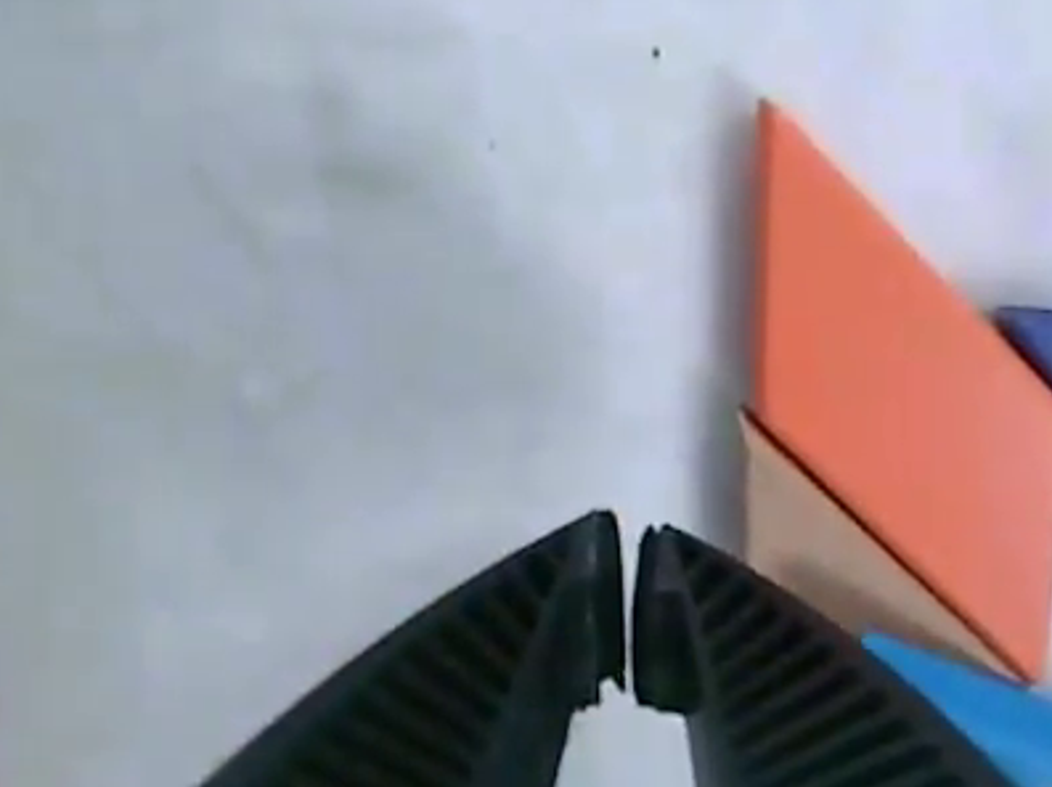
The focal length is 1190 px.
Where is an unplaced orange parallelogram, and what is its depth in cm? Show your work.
Pixel: (902, 404)
Edge pixels: (814, 475), (978, 314)
Span in pixels = sqrt((978 - 814)**2 + (475 - 314)**2) = 230 px
Actual span ~ 2.5 cm
Distance = focal length * actual span / span in pixels = 1190 * 2.5 / 230 = 12.9 cm
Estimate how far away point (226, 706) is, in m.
0.155
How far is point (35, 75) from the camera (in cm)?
13.1
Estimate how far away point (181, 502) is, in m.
0.146
